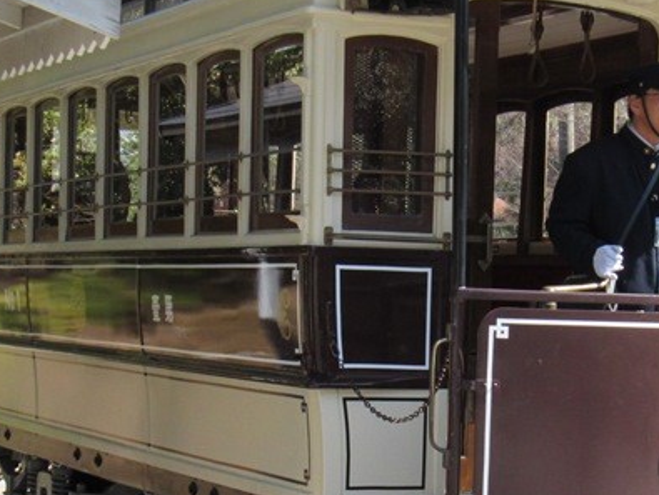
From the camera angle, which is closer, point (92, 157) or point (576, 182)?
point (576, 182)

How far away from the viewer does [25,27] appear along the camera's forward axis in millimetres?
7199

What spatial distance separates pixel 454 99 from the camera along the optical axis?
21.6 ft

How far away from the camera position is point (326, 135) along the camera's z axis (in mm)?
7160

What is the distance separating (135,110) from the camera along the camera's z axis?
9135 millimetres

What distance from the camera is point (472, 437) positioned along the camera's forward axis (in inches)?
260

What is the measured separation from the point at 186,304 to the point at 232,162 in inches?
30.7

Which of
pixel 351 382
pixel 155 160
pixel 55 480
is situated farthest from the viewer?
pixel 55 480

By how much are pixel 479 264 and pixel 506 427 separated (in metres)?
2.25

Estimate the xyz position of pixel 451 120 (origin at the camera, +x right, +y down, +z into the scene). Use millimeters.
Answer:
(519, -540, 7332)

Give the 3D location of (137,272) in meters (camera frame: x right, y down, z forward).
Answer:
(-0.98, 0.13, 8.84)

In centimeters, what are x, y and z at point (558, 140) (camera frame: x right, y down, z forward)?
(116, -54, 874)

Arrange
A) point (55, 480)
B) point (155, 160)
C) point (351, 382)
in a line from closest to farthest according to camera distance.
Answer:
1. point (351, 382)
2. point (155, 160)
3. point (55, 480)

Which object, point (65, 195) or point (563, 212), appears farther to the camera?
point (65, 195)

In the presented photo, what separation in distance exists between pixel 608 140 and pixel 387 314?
46.1 inches

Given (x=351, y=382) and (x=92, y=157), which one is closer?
(x=351, y=382)

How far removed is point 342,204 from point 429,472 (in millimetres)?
1176

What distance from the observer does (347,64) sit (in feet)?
23.6

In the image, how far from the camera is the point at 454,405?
6.09 metres

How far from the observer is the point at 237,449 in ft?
25.5

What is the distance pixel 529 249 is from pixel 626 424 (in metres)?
2.57

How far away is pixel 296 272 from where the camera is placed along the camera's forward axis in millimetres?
7180

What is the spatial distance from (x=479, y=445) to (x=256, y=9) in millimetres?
2596
